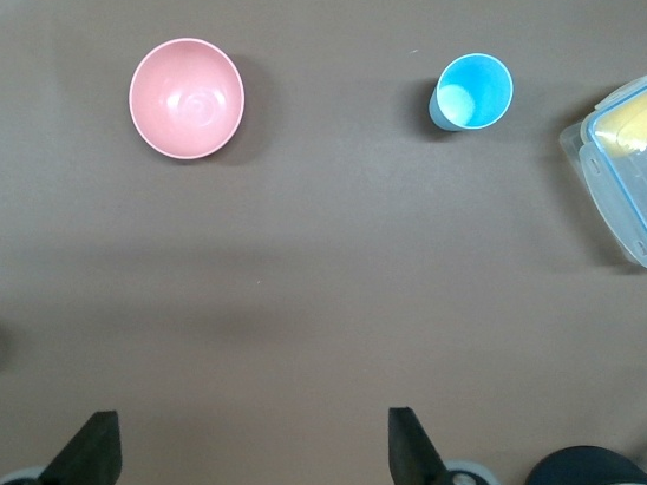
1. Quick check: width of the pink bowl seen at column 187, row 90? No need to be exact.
The pink bowl seen at column 187, row 90 has a width of 13 centimeters.
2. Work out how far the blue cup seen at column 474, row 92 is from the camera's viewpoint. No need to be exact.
The depth of the blue cup seen at column 474, row 92 is 53 centimeters.
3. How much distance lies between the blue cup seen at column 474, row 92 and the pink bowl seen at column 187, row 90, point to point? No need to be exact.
A straight line from the blue cup seen at column 474, row 92 to the pink bowl seen at column 187, row 90 would be 34 centimeters long.
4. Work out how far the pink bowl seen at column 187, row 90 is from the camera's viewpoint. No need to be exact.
The pink bowl seen at column 187, row 90 has a depth from the camera of 55 centimeters.
